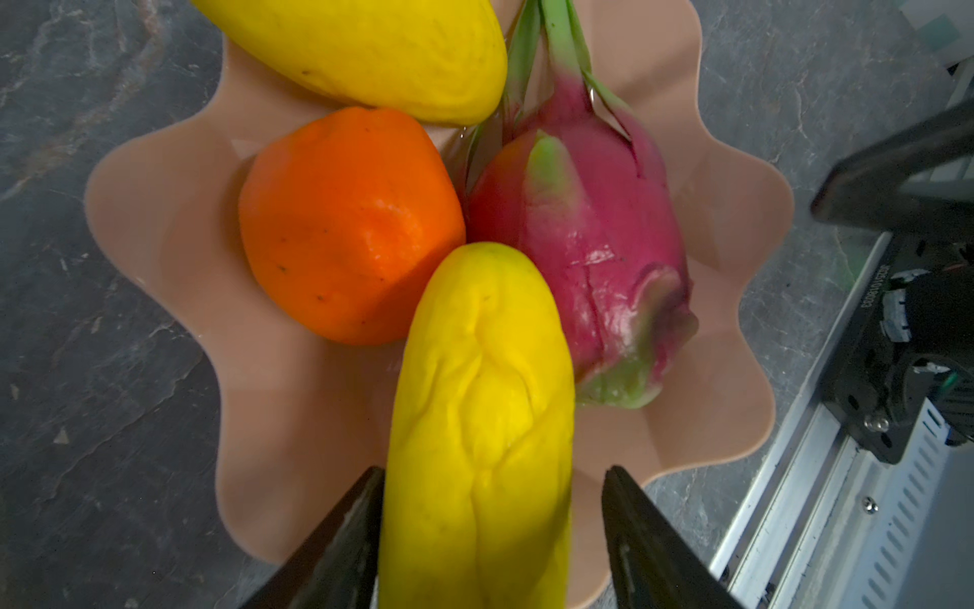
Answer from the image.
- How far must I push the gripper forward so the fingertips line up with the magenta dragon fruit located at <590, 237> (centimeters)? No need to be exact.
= 4
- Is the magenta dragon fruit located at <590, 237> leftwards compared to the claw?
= No
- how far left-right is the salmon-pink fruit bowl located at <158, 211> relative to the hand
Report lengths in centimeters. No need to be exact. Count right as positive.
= -10
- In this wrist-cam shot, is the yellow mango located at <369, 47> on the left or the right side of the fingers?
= left
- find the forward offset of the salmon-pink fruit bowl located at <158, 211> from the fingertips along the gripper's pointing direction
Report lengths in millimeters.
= 42
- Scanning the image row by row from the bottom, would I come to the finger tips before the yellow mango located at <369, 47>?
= Yes
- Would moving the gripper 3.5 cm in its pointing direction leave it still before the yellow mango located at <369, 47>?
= Yes
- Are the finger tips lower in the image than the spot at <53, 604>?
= No
